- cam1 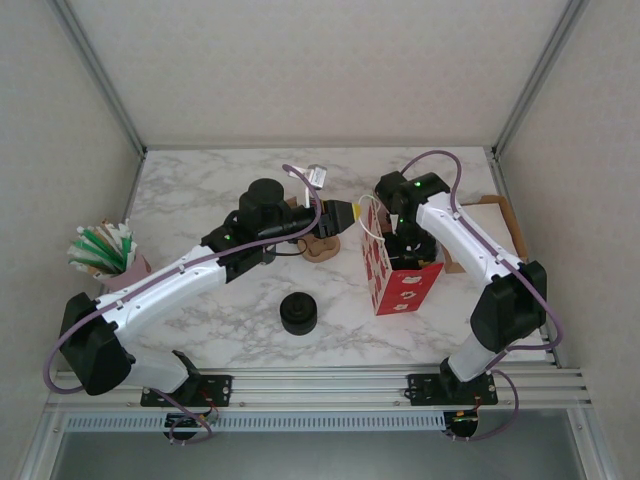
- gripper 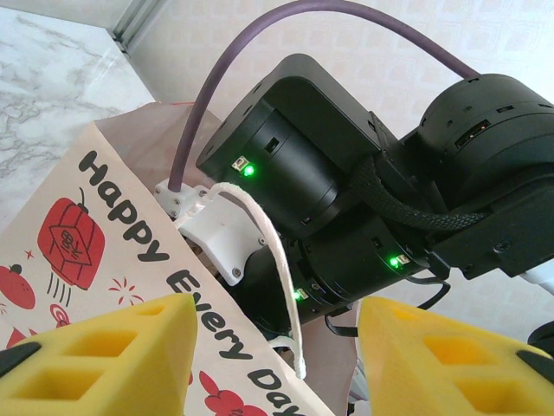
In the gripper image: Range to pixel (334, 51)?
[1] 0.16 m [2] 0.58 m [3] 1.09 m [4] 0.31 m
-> 2
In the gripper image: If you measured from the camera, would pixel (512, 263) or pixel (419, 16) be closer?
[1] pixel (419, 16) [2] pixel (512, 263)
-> 2
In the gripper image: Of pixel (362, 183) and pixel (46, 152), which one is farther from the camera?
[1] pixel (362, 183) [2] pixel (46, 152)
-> 2
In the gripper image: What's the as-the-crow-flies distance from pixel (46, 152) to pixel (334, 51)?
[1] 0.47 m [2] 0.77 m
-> 1
